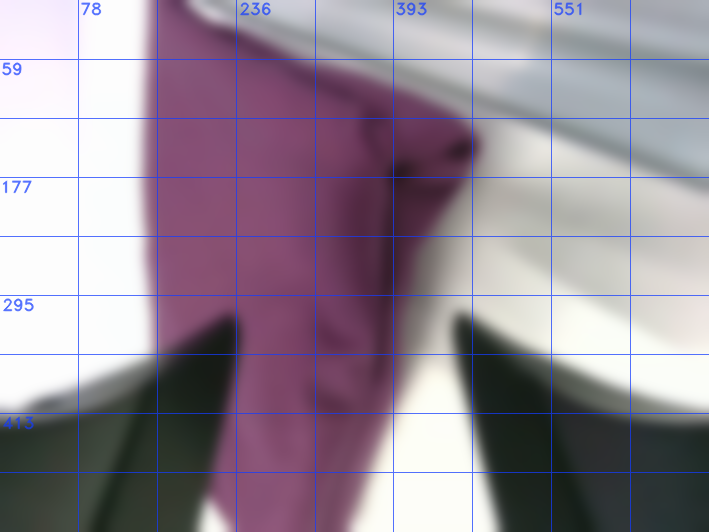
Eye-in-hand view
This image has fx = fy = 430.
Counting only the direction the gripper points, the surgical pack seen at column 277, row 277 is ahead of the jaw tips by 3.8 cm.
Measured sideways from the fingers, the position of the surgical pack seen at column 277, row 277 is 3.1 cm left.
